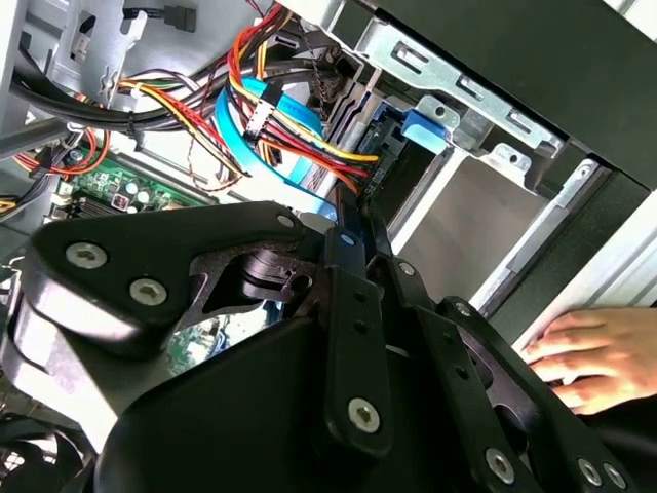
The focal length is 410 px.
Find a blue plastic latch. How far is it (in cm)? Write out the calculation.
Pixel: (425, 133)
Endpoints: (404, 121), (446, 144)
Size in pixels = √((446 - 404)² + (144 - 121)²) = 48 px
Physical size ≈ 1.8 cm
Depth = focal length × physical size / size in pixels = 410 × 1.8 / 48 = 15.4 cm
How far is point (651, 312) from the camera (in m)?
0.391
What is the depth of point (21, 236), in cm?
31.7
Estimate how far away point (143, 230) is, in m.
0.081
